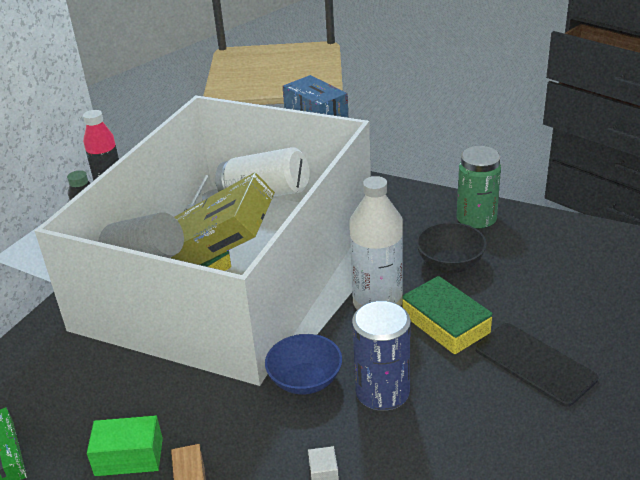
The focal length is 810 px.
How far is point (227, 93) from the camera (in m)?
2.56
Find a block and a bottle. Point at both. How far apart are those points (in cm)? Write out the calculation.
Block: pixel (125, 446), depth ≈ 89.9 cm
Bottle: pixel (376, 247), depth ≈ 104.4 cm
Gap in the image plane ≈ 36.1 cm
Depth gap = 104.4 - 89.9 = 14.5 cm
Distance = √(gap in the image plane² + depth gap²) = √(36.1² + 14.5²) = 38.9 cm
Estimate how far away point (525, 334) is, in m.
1.06
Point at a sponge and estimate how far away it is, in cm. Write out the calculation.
Pixel: (447, 314)
Opposite edges: (414, 289), (479, 338)
Apparent size = √((479 - 414)² + (338 - 289)²) = 81 px
Real size ≈ 10.9 cm
Depth = focal length · real size / apparent size = 810 · 10.9 / 81 = 109.0 cm
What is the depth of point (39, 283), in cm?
164.9
